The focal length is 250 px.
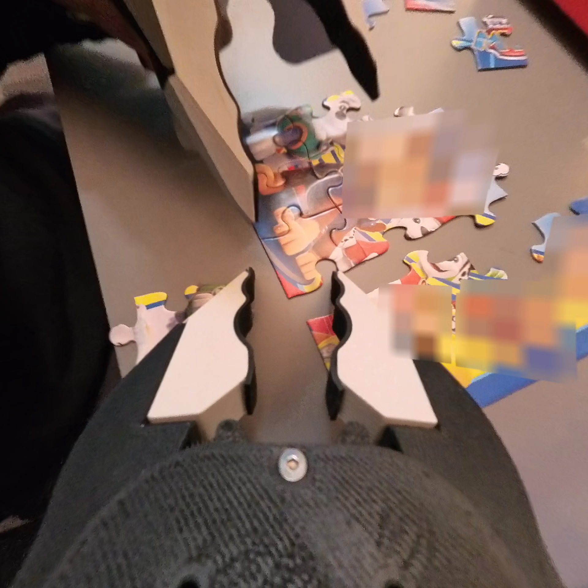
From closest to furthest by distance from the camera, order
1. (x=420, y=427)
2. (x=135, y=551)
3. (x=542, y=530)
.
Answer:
(x=135, y=551) → (x=420, y=427) → (x=542, y=530)

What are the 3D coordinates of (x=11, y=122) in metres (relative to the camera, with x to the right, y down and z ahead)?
(-0.265, -0.161, 0.231)

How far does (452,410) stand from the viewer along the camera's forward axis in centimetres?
6.4

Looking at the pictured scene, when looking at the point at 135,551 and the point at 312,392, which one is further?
the point at 312,392

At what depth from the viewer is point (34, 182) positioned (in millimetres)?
183

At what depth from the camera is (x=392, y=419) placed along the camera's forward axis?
0.06 meters

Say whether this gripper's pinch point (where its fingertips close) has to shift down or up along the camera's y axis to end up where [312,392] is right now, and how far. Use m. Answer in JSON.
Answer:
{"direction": "down", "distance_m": 0.072}

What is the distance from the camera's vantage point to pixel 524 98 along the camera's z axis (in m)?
0.20

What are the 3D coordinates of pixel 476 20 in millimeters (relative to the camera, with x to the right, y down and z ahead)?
(162, -243, 219)

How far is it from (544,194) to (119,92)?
1.084ft

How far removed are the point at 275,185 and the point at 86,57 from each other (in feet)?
0.64

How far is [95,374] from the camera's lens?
19.6cm

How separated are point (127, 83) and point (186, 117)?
15.5 centimetres

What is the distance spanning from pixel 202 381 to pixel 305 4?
0.668 ft

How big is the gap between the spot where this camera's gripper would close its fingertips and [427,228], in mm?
99

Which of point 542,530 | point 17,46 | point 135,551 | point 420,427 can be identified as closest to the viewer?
point 135,551

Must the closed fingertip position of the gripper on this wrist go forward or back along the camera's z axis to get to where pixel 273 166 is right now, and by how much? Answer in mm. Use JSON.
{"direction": "forward", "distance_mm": 28}

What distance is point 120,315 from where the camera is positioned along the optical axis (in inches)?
6.03

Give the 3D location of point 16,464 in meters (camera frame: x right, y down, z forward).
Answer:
(-0.194, 0.120, 0.173)

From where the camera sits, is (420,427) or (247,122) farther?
(247,122)

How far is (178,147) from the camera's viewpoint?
18.3 cm

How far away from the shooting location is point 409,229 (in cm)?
17.1

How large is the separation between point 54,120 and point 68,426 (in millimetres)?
300

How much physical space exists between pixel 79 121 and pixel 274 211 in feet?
0.55

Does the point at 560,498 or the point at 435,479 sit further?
the point at 560,498

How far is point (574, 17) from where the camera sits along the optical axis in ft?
0.67

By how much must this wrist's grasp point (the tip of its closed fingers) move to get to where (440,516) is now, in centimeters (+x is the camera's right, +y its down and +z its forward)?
(2.6, 5.3, -10.9)
